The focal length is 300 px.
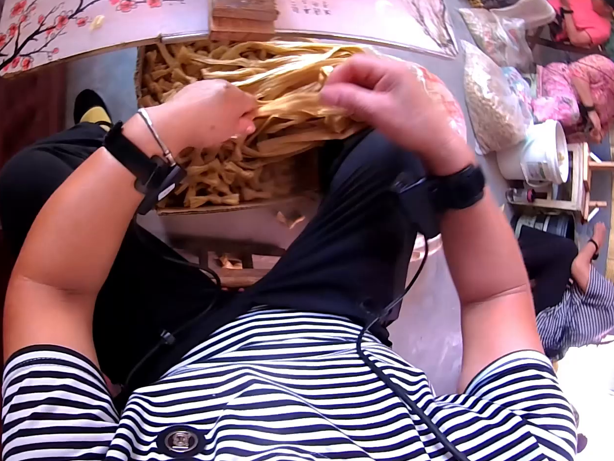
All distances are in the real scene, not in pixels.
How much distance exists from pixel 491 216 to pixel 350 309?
0.688 ft

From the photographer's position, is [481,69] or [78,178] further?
[481,69]

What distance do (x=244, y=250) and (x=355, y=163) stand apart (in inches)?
16.02

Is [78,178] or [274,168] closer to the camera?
[78,178]

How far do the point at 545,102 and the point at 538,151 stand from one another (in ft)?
1.159

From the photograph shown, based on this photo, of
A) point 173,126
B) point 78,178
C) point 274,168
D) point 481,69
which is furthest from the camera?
point 481,69

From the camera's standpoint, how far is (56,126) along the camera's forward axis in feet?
1.571

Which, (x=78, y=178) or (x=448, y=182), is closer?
(x=78, y=178)

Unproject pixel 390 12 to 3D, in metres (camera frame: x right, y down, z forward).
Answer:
(0.119, -0.284, 0.311)

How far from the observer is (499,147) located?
1176mm

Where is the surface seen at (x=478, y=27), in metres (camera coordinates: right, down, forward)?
(0.977, -1.080, 1.168)

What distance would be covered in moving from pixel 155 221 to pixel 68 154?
42.5 centimetres

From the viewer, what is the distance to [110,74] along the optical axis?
570mm

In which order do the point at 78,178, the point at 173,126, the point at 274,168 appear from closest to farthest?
1. the point at 78,178
2. the point at 173,126
3. the point at 274,168

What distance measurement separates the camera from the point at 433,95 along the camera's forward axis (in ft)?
1.616

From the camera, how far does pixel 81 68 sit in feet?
1.705

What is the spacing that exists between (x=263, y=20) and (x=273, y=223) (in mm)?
589

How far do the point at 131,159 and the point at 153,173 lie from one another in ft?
0.082

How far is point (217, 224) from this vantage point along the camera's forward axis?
0.709 meters

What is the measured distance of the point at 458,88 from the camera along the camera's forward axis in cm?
124.6

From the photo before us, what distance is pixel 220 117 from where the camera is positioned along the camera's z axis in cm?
28.1

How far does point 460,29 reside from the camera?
1.251 m

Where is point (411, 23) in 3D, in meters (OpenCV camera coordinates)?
(0.154, -0.283, 0.330)
